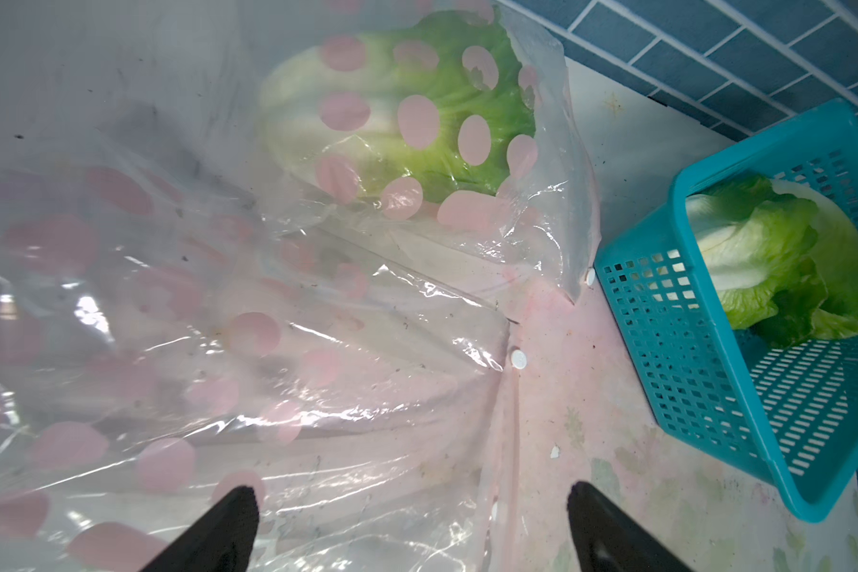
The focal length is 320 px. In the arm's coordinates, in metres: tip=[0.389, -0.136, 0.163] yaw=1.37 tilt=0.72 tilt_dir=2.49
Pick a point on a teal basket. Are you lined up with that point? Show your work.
Teal basket: pixel (779, 411)
Going straight down, the gripper lands at: (338, 416)
Error right in the picture ≈ 0.428 m
Error up in the picture ≈ -0.009 m
Picture right, in the arm's axes = (cos(yaw), sin(yaw)) = (cos(1.37), sin(1.37)) = (0.199, 0.980)
Picture up, in the arm's axes = (-sin(yaw), cos(yaw)) = (-0.980, 0.199)
Move = error right · picture right + error up · picture up = 0.428 · (0.199, 0.980) + (-0.009) · (-0.980, 0.199) = (0.094, 0.418) m
Target = tip + move = (0.389, -0.136) + (0.094, 0.418) = (0.483, 0.282) m
Distance to move = √(0.094² + 0.418²) = 0.428 m
Lined up (within 0.02 m)? 0.428 ≥ 0.02, so no
